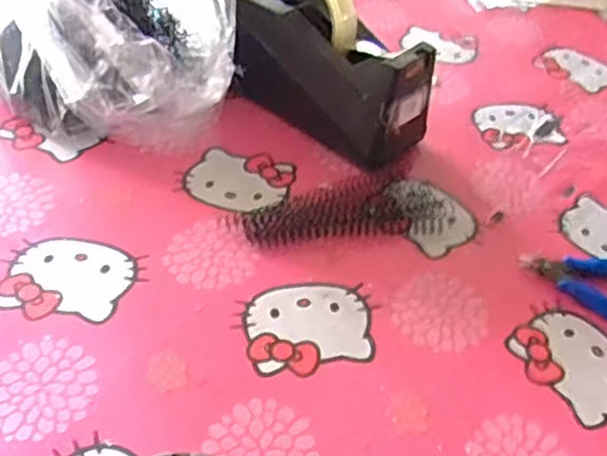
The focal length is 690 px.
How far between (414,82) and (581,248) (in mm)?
180

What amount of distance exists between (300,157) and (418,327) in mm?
185

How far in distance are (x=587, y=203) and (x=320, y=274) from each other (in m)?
0.243

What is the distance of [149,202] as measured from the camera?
20.12 inches

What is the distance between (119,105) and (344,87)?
0.571ft

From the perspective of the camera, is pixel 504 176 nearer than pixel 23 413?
No

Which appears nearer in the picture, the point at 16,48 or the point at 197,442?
the point at 197,442

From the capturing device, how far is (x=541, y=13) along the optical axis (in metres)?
0.833

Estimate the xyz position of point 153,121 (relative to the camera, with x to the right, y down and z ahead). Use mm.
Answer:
(-115, -82, 529)

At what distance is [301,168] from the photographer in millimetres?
562

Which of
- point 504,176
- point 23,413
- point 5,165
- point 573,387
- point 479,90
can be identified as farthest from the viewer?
point 479,90

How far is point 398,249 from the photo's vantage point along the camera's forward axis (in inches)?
20.03

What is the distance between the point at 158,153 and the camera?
55.6 centimetres

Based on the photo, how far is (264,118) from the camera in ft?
1.995

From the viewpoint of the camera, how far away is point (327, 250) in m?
0.495

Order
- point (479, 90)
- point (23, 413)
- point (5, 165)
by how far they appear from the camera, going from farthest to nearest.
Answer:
point (479, 90)
point (5, 165)
point (23, 413)

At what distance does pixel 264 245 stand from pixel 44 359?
16.8cm

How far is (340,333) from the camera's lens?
0.445 meters

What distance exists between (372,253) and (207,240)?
0.118 meters

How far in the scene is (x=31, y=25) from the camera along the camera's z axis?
1.736 ft

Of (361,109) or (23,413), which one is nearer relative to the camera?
(23,413)

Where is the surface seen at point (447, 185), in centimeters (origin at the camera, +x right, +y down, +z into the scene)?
(11.8, -3.5, 57.5)

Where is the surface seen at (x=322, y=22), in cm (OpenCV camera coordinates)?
(1.5, -16.7, 56.7)
